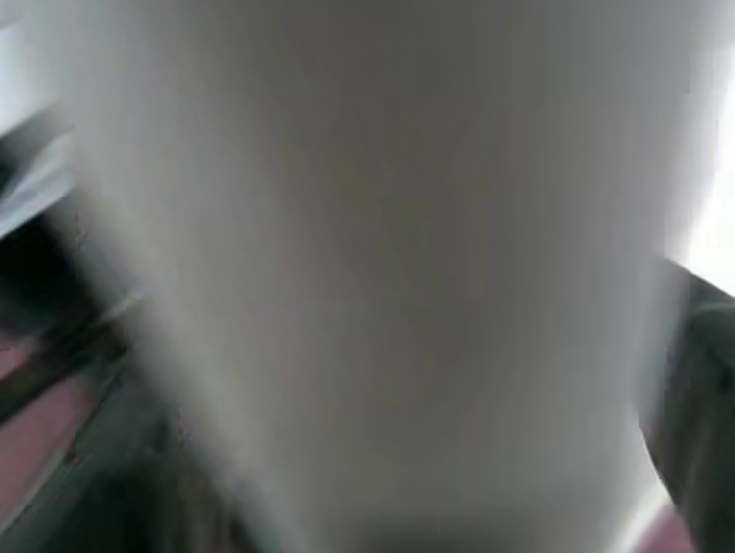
### From the camera, how far is the spot at [128, 85] (centimetres)? Leave out the unit.
4.8

### Is the separation between the spot at [497, 24] and the camera under 8.5 cm?
yes

### Measure the straight-line distance from the spot at [76, 443] to the spot at [42, 101]. (in centimetres) Leave out the unit.
3.6

### Give me the depth of the spot at [42, 101]. (in centimetres) Leave out the unit.
5.3

### Tell me the distance from the viewpoint to the spot at [407, 108]. (in centimetres) Leave out the unit.
4.4

### What's the depth of the spot at [298, 345] in this frame (centimetres)? Leave out the unit.
6.1

### Please report the distance between the lens and the spot at [76, 443]. (in centimetres) Leave out the unit.
6.9

